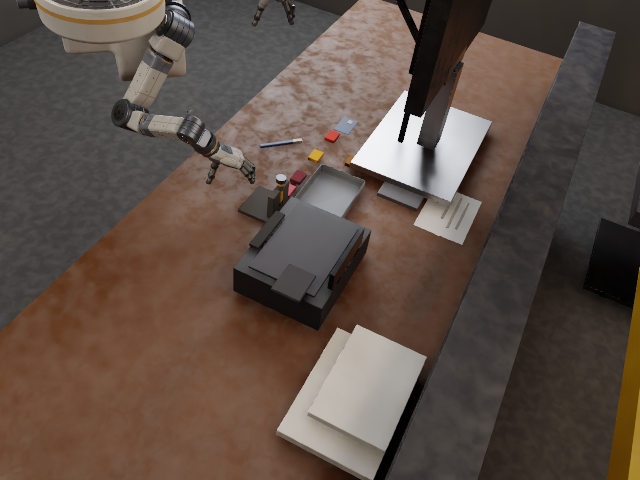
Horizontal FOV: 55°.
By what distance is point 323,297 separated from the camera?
1433mm

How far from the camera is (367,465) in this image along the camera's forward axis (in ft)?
4.060

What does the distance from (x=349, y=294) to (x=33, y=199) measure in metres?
1.776

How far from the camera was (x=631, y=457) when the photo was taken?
1242 millimetres

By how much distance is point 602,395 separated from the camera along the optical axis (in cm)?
231.3

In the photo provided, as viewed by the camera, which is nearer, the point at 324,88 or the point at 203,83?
the point at 324,88

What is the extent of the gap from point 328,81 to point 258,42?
174.8 cm

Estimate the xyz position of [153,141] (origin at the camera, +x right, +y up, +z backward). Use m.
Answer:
(-0.833, 0.493, -3.046)

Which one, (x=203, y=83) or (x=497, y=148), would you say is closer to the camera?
(x=497, y=148)

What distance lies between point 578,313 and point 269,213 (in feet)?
5.138

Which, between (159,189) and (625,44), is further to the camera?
(625,44)

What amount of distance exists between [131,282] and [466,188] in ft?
3.415

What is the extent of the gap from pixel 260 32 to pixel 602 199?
7.472 feet

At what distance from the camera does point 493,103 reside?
2255 mm

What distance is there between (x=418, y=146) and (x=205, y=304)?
89.0 cm

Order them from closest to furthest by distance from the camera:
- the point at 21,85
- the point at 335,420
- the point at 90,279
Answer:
the point at 335,420
the point at 90,279
the point at 21,85

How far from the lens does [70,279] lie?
1506 mm

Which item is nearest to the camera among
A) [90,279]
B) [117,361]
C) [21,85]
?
[117,361]

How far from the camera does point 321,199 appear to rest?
1.796 m

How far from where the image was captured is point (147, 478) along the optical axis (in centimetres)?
119.9

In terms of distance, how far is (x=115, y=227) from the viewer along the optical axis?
5.376 feet

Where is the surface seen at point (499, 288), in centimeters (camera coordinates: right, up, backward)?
(37.2, -10.1, -126.3)

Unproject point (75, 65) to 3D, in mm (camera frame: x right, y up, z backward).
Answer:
(-1374, 981, -3423)
